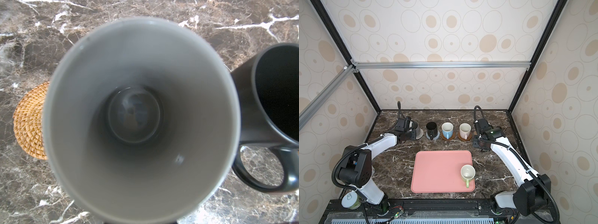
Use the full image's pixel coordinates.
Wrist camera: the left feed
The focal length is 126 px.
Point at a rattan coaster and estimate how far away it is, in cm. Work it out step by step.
Position in the image: (29, 120)
Endpoints: (29, 154), (31, 90)
Apparent span = sqrt((31 - 29)**2 + (154 - 90)**2) = 64 px
True span ~ 8.7 cm
Depth = focal length * true span / apparent span = 126 * 8.7 / 64 = 17.1 cm
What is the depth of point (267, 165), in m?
0.188
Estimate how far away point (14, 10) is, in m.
0.216
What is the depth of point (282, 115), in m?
0.139
